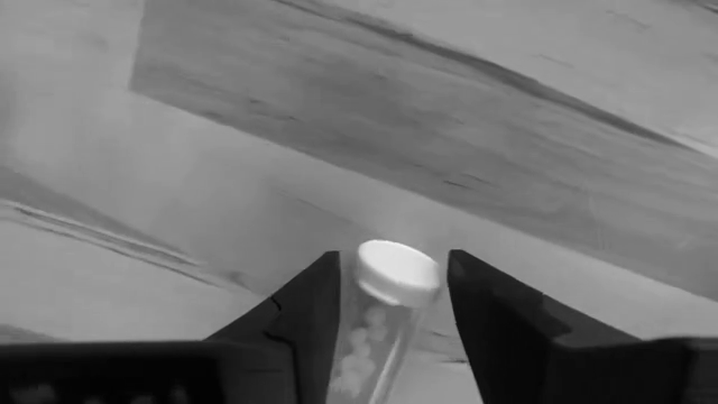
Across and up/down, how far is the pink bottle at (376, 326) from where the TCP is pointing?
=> 0.3 inches left, 0.8 inches down.
